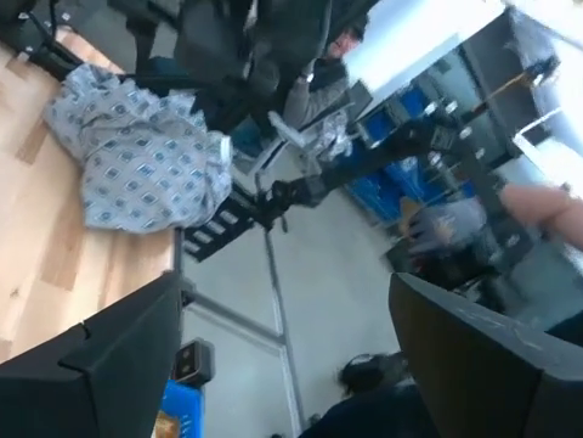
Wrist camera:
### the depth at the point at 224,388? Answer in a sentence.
By my estimate, the point at 224,388 is 188.3 cm from the camera.

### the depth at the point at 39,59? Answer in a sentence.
By my estimate, the point at 39,59 is 59.8 cm from the camera.

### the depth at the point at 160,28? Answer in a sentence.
By my estimate, the point at 160,28 is 38.6 cm from the camera.

